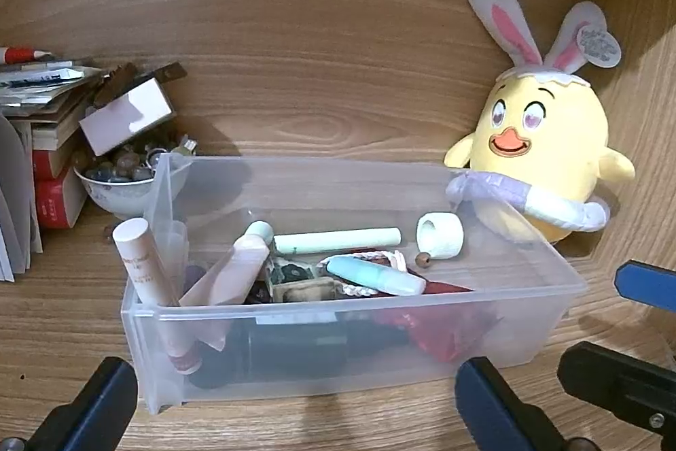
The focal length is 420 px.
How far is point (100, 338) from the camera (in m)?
0.24
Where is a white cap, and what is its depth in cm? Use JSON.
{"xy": [438, 228], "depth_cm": 32.7}
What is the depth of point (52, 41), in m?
0.31
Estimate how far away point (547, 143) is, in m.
0.31
